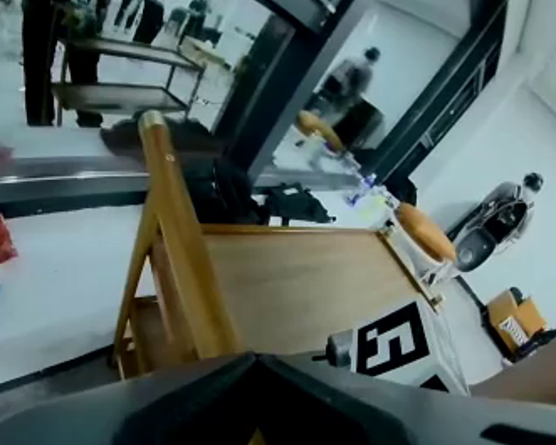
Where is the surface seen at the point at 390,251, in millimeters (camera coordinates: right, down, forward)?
(323, 80, 705)

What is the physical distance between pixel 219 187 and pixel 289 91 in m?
0.350

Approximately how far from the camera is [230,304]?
31.2 cm

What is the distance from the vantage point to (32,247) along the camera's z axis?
413mm

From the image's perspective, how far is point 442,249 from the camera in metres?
1.783

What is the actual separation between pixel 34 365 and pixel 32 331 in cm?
6.4

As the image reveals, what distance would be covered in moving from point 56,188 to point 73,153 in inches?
8.12

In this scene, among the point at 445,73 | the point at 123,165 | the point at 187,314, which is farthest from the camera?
the point at 445,73

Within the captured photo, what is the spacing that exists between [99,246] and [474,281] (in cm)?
423.3

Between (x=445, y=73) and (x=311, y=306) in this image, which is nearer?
(x=311, y=306)

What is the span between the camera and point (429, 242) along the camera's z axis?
5.881 feet

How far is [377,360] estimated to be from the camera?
0.489 ft

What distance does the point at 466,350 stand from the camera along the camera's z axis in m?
2.136

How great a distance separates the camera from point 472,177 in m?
2.648

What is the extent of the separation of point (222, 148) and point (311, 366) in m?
0.902

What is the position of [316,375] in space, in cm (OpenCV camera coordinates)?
(1.5, 5.5, 8.3)

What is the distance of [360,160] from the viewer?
87.88 inches

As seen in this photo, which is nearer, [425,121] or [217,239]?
[217,239]

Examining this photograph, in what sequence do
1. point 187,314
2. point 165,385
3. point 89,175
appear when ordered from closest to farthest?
1. point 165,385
2. point 187,314
3. point 89,175

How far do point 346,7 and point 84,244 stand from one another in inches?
35.15

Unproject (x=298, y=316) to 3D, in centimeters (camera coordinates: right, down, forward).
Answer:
(3.2, 14.0, 36.5)

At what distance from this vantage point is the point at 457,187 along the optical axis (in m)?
2.750

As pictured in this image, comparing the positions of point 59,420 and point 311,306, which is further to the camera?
point 311,306
